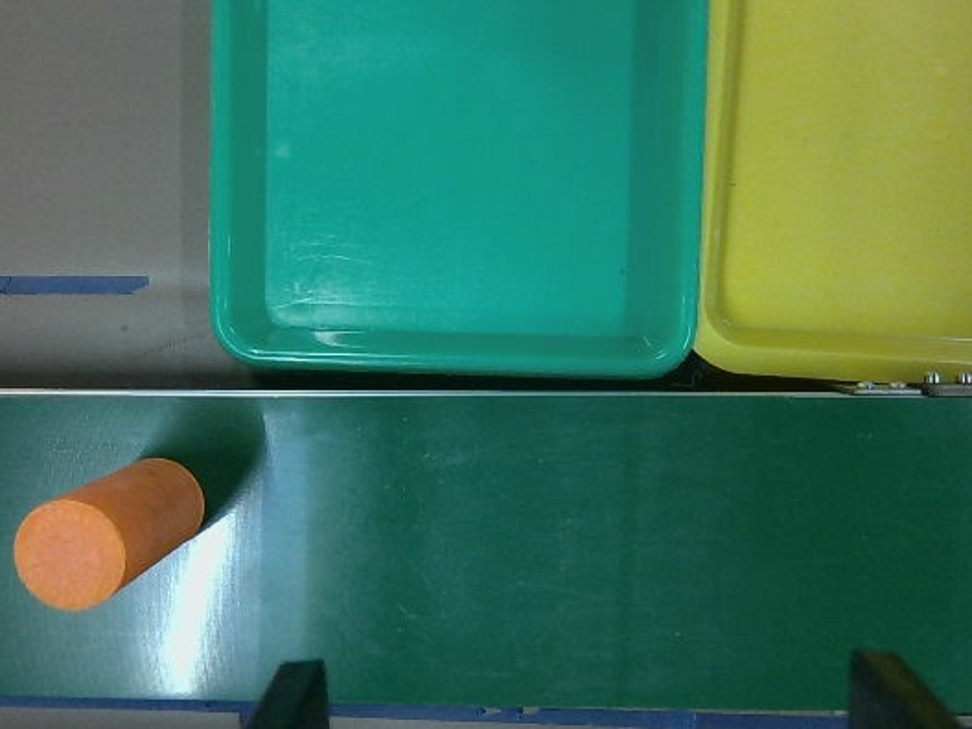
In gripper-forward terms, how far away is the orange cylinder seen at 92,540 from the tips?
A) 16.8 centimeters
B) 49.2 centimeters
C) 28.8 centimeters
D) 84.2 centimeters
A
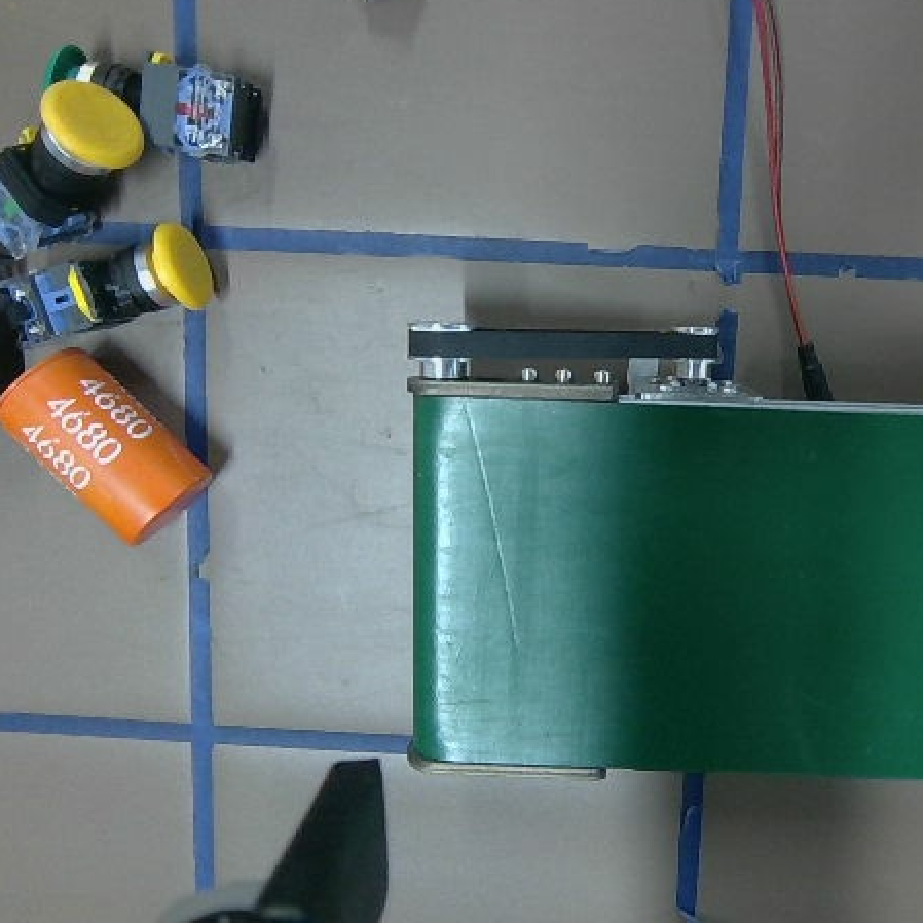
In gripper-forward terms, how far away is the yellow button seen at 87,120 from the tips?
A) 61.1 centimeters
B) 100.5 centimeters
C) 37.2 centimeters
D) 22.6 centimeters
D
